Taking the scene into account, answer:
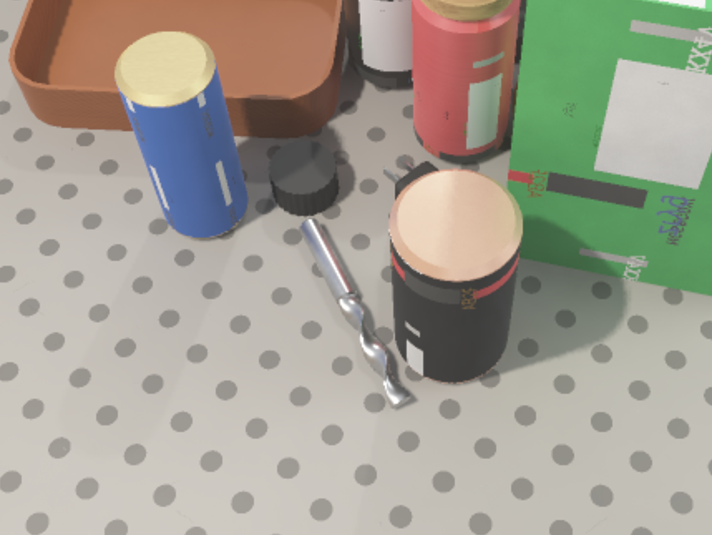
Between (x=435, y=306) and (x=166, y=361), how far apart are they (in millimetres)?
179

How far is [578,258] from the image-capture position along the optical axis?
0.632 metres

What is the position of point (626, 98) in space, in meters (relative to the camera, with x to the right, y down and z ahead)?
(0.130, -0.081, 0.505)

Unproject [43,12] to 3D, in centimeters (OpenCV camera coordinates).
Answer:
(-21.6, -17.7, 74.9)

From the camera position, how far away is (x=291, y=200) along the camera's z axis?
0.661m

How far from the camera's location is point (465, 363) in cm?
58.3

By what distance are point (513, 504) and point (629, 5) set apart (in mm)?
268

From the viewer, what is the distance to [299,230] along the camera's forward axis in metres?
0.660

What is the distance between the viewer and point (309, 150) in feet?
2.200

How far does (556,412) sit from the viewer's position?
0.595 metres

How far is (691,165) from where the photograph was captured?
533mm

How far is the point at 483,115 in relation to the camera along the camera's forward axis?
2.115 ft
